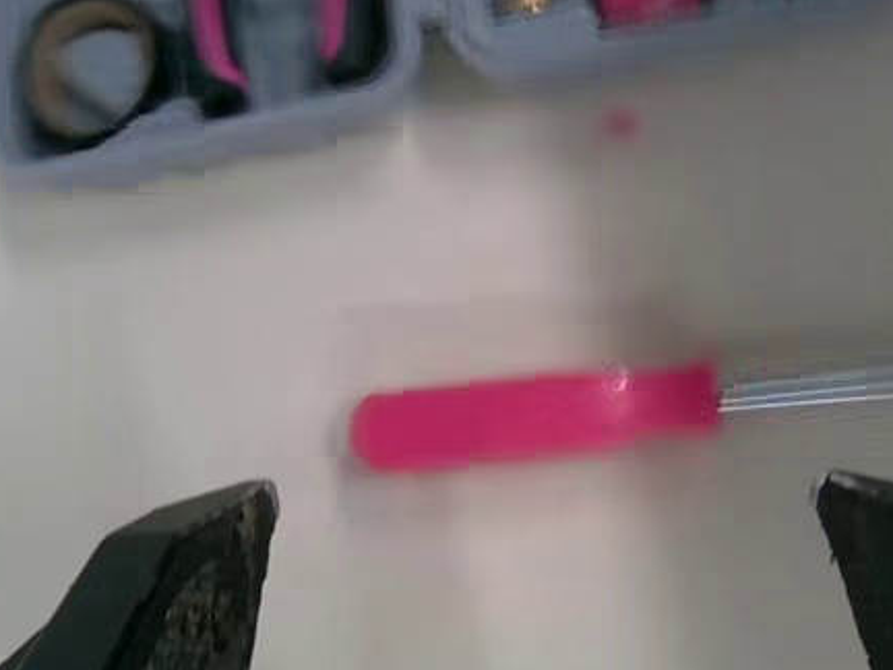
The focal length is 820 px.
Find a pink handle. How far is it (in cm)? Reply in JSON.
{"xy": [586, 412], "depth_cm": 18.7}
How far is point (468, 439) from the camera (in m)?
0.193
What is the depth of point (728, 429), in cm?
18.7
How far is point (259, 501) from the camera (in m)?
0.097
